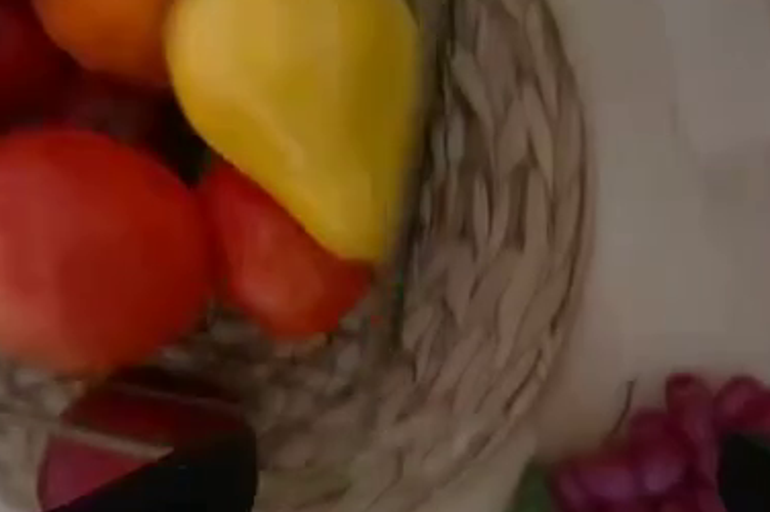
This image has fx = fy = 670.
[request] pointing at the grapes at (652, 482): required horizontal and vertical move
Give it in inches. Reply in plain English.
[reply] 2.7 inches right and 3.0 inches down in the end effector's frame.
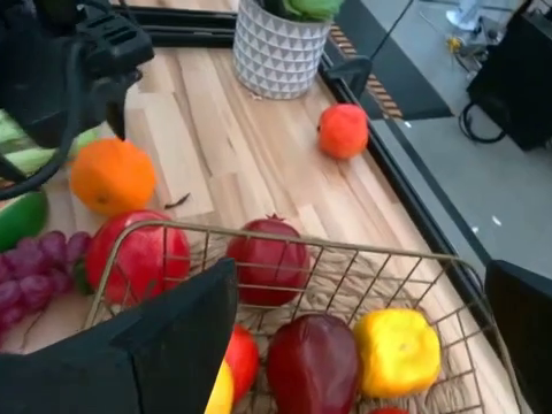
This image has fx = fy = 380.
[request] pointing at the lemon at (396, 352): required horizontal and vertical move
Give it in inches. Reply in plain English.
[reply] 1.6 inches right and 6.5 inches down in the end effector's frame.
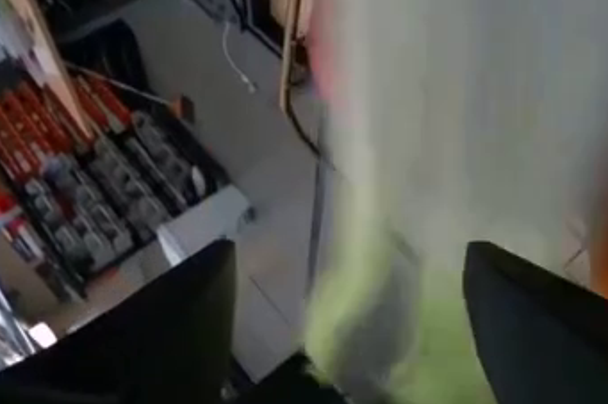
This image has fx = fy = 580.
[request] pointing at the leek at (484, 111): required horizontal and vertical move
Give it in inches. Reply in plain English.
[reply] 1.4 inches right and 0.7 inches up in the end effector's frame.
